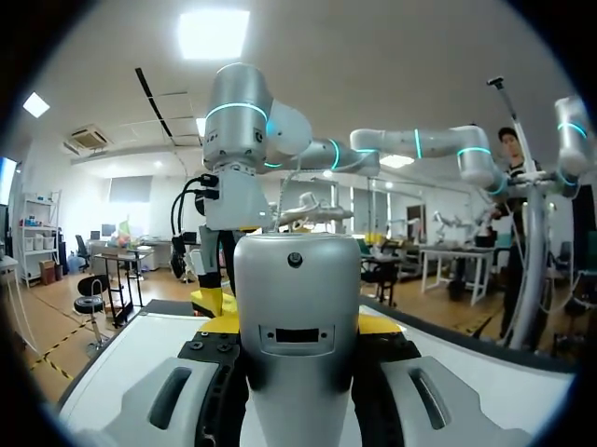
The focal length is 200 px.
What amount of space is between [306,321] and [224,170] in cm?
23.2

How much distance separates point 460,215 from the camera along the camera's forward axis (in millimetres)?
3171

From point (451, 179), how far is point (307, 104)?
4127 millimetres

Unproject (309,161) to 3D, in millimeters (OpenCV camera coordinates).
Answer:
(16, -178, 488)

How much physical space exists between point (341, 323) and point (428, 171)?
519.3 centimetres

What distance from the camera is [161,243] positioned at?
3.675 metres

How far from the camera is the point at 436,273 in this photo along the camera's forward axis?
11.958 ft

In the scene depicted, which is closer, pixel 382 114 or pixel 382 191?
pixel 382 114

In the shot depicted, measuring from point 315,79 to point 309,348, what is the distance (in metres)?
2.382

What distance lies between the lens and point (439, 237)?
2.894 metres

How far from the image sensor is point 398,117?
2261 millimetres

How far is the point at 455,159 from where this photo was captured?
3.128m

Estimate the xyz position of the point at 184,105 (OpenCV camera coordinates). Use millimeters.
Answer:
(-1589, -1671, 1891)

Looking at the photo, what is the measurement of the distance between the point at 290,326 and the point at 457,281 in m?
3.421

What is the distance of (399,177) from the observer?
4.325 metres

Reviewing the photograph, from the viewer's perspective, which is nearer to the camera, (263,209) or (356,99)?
(263,209)

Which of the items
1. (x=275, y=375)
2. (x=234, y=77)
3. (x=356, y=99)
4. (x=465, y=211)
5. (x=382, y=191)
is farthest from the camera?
(x=382, y=191)

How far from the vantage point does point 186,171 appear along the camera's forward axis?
4.020 meters

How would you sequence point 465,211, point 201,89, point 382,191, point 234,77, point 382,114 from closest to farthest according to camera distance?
point 234,77 → point 201,89 → point 382,114 → point 465,211 → point 382,191

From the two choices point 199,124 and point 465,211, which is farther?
point 465,211

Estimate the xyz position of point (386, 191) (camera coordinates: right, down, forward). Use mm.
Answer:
(2095, -983, 4592)

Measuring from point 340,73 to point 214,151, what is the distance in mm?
2115

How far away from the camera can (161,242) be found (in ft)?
12.063
